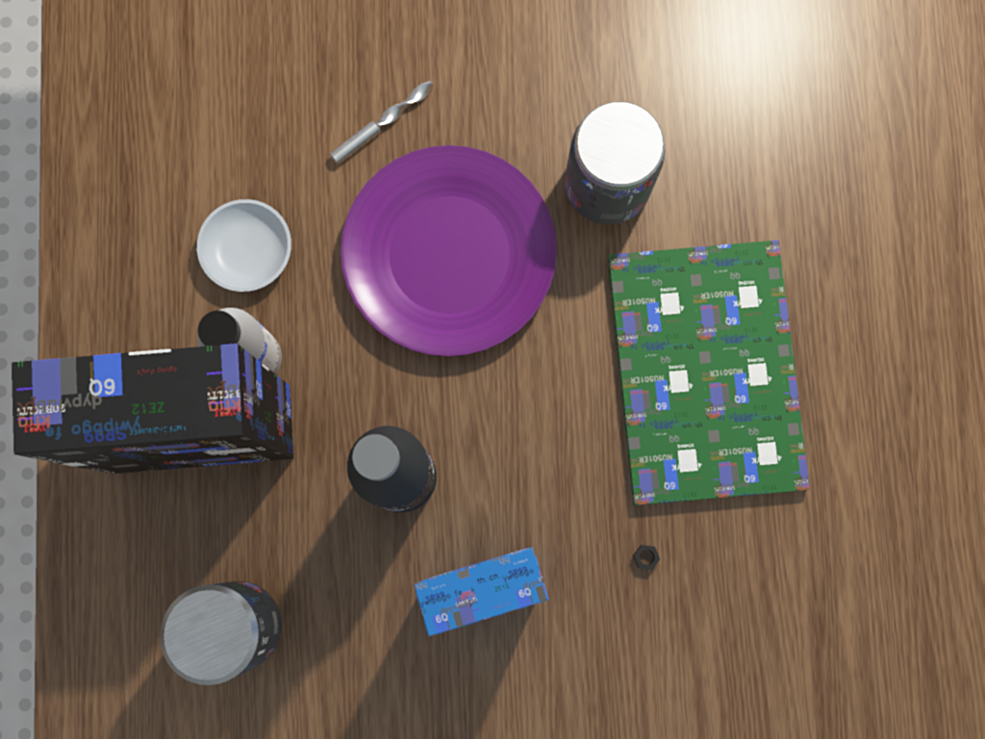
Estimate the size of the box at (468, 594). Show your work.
Physical span: about 8.7 cm
Edges: (420, 609), (539, 573)
Span in pixels = sqrt((539 - 420)^2 + (609 - 573)^2) = 124 px
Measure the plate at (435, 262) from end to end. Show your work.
Physical span: about 18.3 cm
Edges: (373, 325), (523, 175)
Span in pixels = sqrt((523 - 373)^2 + (325 - 175)^2) = 212 px
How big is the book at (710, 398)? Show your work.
Physical span: about 21.5 cm
Edges: (695, 247), (721, 497)
Span in pixels = sqrt((721 - 695)^2 + (497 - 247)^2) = 251 px
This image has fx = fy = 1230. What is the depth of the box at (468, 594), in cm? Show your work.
Depth = focal length * physical span / span in pixels = 1230 * 8.7 / 124 = 86.3 cm
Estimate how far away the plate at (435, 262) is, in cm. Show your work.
Depth = focal length * physical span / span in pixels = 1230 * 18.3 / 212 = 106.2 cm
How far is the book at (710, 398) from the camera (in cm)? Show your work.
Depth = focal length * physical span / span in pixels = 1230 * 21.5 / 251 = 105.4 cm
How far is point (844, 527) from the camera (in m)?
1.042
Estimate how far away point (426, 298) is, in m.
1.067
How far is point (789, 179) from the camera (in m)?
1.086
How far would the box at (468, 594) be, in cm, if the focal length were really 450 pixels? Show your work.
Depth = focal length * physical span / span in pixels = 450 * 8.7 / 124 = 31.6 cm
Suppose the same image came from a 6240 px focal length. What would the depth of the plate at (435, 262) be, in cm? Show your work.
Depth = focal length * physical span / span in pixels = 6240 * 18.3 / 212 = 538.6 cm
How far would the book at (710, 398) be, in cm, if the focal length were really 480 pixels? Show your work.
Depth = focal length * physical span / span in pixels = 480 * 21.5 / 251 = 41.1 cm
